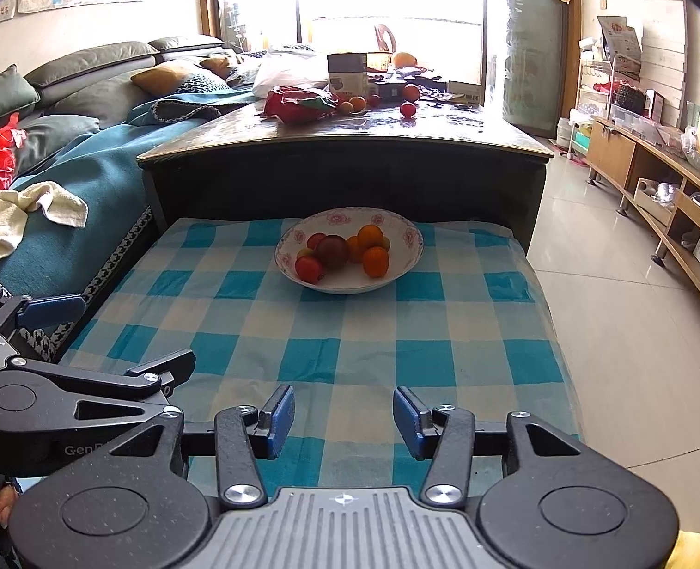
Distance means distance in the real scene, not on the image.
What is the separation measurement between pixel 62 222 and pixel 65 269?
0.216ft

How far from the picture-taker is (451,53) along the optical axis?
2.19m

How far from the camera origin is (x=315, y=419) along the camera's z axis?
27.6cm

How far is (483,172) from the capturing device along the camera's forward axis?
441 mm

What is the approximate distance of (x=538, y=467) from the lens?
57 millimetres

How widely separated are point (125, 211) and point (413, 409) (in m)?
0.56

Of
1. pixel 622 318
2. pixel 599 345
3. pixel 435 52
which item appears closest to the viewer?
pixel 599 345

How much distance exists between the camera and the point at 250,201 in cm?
51.7

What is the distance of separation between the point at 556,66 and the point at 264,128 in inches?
111.52

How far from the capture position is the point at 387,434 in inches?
10.23

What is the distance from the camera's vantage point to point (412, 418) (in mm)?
97

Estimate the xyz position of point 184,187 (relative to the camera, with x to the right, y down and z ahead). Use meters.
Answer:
(-0.276, -0.167, 0.511)

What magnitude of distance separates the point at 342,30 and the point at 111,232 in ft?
9.04

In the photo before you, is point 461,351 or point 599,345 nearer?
point 461,351

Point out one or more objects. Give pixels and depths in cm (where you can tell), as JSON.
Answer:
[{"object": "cream towel", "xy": [16, 216]}, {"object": "white floral bowl", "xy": [409, 257], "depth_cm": 41.0}, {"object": "blue checked cloth", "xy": [344, 336], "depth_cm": 35.1}, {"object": "dark plum", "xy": [331, 251], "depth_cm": 39.9}, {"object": "red bag", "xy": [298, 106], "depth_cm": 47.9}, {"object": "dark coffee table", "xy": [344, 142], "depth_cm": 43.2}]

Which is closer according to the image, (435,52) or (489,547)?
(489,547)

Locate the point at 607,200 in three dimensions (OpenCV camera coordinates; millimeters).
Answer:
(1321, -459, 1363)

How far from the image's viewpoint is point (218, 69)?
5.030ft
